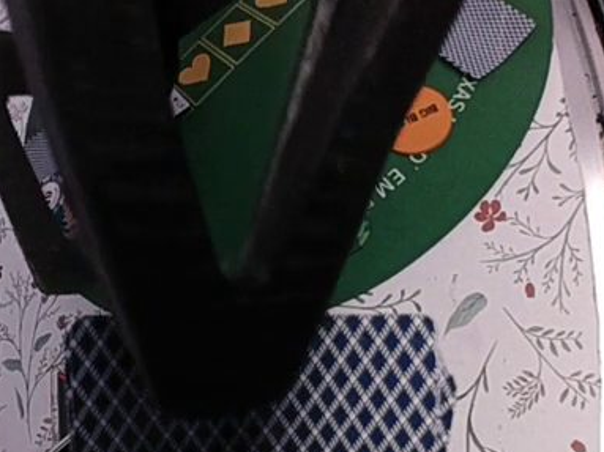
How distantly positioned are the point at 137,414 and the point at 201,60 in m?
0.390

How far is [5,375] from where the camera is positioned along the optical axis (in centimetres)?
39.0

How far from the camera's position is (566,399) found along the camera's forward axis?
0.245m

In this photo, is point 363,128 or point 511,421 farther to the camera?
point 511,421

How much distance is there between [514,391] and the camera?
0.841ft

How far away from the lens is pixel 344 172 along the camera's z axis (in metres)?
0.055

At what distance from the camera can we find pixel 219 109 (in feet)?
1.287

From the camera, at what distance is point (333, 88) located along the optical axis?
0.178ft

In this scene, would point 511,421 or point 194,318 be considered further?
point 511,421

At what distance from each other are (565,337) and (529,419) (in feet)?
0.152

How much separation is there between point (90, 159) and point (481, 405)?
0.869 feet

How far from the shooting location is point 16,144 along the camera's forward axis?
12.6cm

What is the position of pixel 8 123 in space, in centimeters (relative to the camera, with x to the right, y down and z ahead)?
(-7.7, -2.8, 12.5)

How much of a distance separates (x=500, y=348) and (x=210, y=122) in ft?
0.841

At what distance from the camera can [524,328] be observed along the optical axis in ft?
0.872

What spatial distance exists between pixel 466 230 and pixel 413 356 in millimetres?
233

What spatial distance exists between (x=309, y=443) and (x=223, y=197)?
0.986 feet

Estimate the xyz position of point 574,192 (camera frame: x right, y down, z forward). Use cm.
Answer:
(15.5, -1.9, 27.9)

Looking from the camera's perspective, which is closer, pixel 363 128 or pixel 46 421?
pixel 363 128

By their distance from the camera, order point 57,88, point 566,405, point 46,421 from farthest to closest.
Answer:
point 46,421 > point 566,405 > point 57,88

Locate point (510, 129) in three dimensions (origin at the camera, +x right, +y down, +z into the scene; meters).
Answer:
(0.126, -0.058, 0.305)

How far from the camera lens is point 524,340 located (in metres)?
0.264

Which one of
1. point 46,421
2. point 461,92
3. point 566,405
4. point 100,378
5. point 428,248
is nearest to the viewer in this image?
point 100,378
